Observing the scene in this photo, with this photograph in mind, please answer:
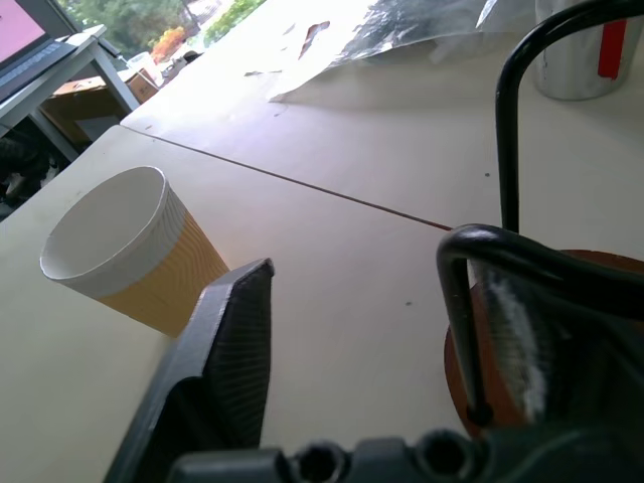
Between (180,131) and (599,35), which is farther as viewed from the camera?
(180,131)

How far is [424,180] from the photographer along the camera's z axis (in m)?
0.26

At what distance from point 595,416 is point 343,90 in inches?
13.92

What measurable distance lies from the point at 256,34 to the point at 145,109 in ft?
0.62

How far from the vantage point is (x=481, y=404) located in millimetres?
134

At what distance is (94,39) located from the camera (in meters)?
1.12

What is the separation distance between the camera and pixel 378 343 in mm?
195

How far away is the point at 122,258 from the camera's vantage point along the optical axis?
17.2 cm

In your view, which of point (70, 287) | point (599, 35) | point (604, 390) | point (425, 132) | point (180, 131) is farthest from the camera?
point (180, 131)

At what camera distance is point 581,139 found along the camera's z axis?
24.0 centimetres

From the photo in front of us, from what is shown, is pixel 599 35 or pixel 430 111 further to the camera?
pixel 430 111

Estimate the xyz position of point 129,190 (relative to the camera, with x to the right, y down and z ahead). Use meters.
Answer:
(-0.097, -0.026, 0.204)

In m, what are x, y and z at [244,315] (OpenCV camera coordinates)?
(-0.014, 0.014, 0.076)

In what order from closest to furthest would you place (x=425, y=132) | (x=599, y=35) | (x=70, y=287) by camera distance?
1. (x=70, y=287)
2. (x=599, y=35)
3. (x=425, y=132)

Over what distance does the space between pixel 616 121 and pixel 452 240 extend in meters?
0.24

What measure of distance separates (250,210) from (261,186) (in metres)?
0.03

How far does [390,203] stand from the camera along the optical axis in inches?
10.07

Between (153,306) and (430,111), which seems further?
(430,111)

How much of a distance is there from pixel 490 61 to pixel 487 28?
0.05m

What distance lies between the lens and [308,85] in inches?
15.73

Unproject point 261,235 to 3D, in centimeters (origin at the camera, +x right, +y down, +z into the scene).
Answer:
(-3.9, -0.3, 27.5)

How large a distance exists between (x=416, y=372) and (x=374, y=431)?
31 mm

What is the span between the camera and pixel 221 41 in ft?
1.91
